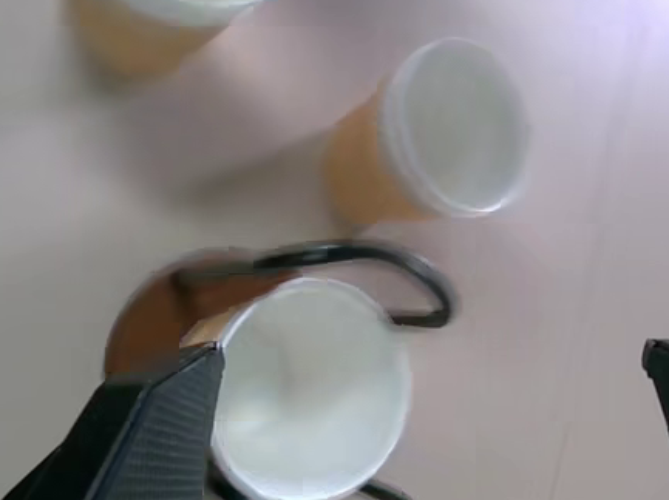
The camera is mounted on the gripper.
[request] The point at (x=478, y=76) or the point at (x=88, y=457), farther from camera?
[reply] point at (x=478, y=76)
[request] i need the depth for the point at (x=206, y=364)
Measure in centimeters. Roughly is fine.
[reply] 9
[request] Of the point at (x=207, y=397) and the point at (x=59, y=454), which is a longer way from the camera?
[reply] point at (x=207, y=397)
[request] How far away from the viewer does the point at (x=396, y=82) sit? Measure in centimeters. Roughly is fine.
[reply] 25
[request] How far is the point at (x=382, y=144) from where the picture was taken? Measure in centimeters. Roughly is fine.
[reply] 25
